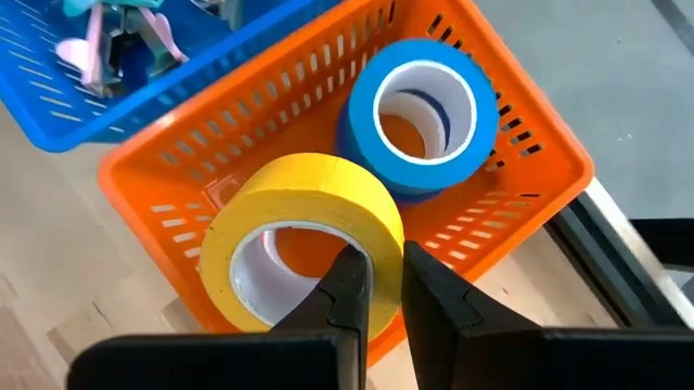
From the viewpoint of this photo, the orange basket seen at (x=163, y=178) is 5.6 in away.
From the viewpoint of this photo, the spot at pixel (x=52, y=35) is 6.4 in away.
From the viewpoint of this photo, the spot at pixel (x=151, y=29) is 6.4 in away.
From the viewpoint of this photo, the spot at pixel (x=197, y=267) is 5.2 in away.
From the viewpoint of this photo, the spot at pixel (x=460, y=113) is 5.8 in away.
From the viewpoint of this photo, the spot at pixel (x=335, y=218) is 3.8 in away.
